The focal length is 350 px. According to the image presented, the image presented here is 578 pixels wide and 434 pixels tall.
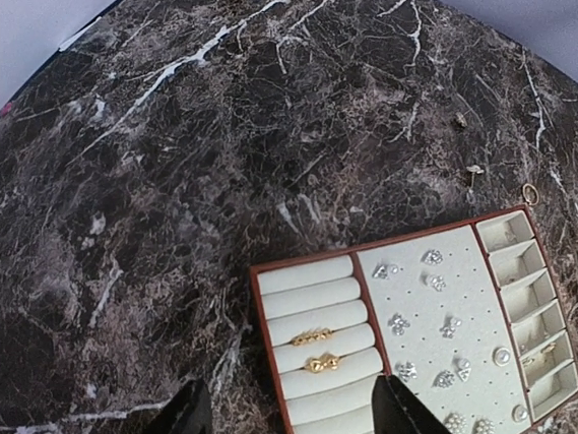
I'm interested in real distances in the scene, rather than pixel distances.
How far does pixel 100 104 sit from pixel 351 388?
0.918ft

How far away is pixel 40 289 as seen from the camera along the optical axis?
0.621ft

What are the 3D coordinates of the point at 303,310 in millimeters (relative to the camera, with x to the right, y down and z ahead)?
(8, 51, 185)

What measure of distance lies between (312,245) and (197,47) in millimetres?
211

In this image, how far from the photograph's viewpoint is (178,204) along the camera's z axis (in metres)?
0.225

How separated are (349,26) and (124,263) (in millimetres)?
307

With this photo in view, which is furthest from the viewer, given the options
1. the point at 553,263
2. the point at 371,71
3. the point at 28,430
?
the point at 371,71

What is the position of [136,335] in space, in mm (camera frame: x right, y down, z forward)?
(-91, 72, 188)

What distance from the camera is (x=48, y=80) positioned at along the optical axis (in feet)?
0.852

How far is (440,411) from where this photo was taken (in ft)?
0.543

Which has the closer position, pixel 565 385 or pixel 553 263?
pixel 565 385

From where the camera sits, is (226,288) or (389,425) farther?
(226,288)

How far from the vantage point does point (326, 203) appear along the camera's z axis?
23.6cm

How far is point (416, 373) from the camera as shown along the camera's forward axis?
17.4cm

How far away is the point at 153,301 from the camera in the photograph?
198 mm

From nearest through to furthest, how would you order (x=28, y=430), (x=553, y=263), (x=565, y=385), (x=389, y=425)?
(x=389, y=425) < (x=28, y=430) < (x=565, y=385) < (x=553, y=263)

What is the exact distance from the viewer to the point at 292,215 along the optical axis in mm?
230

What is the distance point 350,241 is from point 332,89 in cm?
13.4

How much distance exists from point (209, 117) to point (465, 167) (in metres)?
0.211

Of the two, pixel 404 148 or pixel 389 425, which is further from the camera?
pixel 404 148

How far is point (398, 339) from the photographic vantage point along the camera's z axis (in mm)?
182

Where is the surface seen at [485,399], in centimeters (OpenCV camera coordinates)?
(11.9, 11.1, 16.9)

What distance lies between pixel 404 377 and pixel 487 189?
0.172 m
